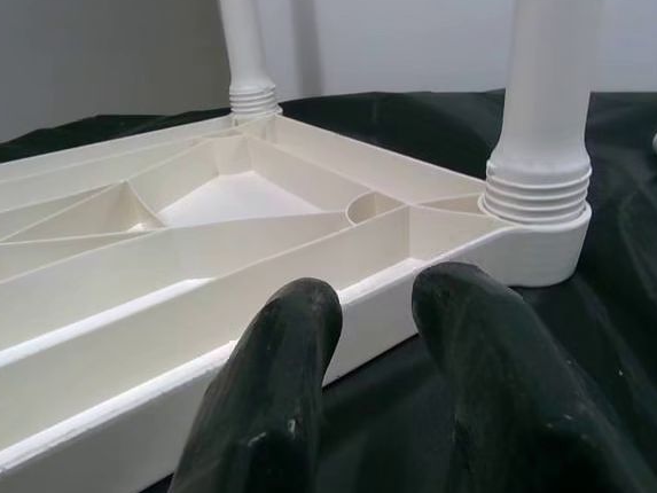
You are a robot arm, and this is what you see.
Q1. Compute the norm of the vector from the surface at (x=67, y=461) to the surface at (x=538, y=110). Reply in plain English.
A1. A straight line from the surface at (x=67, y=461) to the surface at (x=538, y=110) would be 7.8 inches long.

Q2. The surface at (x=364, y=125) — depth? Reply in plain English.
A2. The range from the camera to the surface at (x=364, y=125) is 18.5 inches.

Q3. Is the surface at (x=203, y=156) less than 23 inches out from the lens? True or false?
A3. true

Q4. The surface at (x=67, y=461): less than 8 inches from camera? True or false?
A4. true

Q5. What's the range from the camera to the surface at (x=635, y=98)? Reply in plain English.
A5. The camera sees the surface at (x=635, y=98) at a depth of 17.7 inches.

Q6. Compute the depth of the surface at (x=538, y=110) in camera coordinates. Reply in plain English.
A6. Measured from the camera, the surface at (x=538, y=110) is 7.3 inches away.

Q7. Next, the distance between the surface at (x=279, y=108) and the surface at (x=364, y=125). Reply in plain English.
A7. Going straight from the surface at (x=279, y=108) to the surface at (x=364, y=125) covers 3.4 inches.

